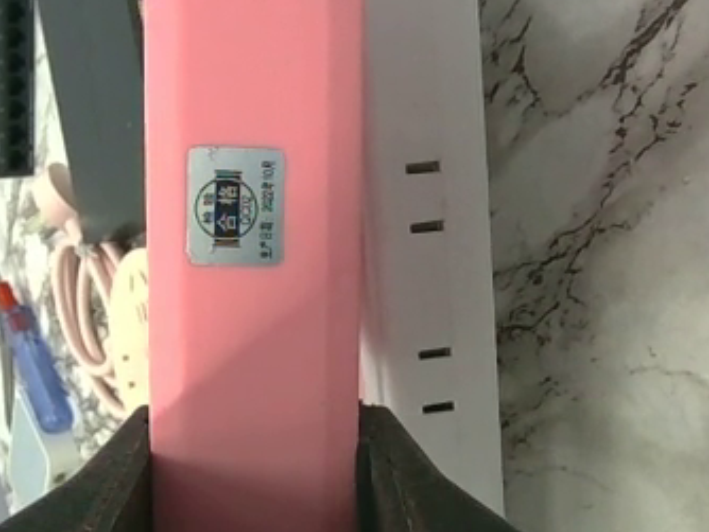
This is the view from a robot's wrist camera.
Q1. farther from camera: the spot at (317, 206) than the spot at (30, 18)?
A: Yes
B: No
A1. B

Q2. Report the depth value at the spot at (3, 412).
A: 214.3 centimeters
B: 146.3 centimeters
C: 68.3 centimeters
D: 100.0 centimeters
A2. C

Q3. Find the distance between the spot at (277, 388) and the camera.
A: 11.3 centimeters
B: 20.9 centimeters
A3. A

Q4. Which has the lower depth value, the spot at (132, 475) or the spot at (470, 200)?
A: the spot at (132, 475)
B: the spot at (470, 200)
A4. A

